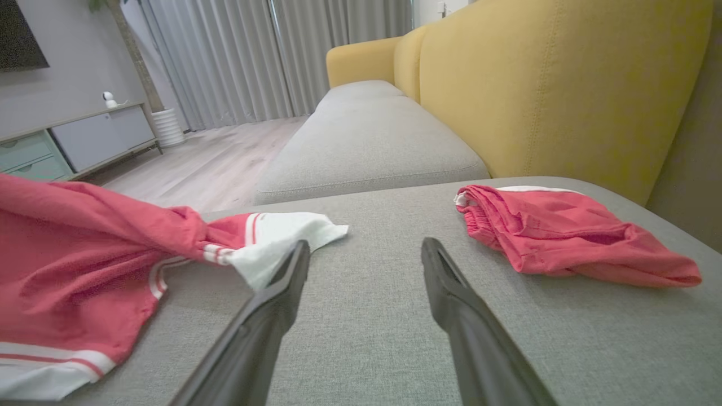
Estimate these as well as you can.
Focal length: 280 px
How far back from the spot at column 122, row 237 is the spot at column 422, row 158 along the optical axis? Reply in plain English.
35.2 centimeters, approximately.
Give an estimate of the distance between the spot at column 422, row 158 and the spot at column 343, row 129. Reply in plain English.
About 34.2 centimeters apart.
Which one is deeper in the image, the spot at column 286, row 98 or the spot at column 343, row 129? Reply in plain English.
The spot at column 286, row 98, it's more distant.
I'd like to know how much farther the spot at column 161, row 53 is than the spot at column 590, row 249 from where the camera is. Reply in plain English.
The spot at column 161, row 53 sits 294.8 centimeters further back.
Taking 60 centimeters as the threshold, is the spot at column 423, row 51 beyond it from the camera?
yep
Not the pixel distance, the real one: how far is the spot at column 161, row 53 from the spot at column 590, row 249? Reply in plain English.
Roughly 439.6 centimeters.
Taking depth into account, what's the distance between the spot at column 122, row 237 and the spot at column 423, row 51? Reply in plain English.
I get 142.0 centimeters.
